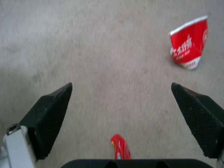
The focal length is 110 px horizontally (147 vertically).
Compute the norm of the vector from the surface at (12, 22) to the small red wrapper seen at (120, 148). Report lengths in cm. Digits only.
46.7
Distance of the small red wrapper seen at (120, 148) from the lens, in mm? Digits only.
250
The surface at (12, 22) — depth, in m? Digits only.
0.383
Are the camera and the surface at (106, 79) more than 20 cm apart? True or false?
true
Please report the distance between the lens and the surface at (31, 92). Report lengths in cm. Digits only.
29.3
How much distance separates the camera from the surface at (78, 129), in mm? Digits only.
266
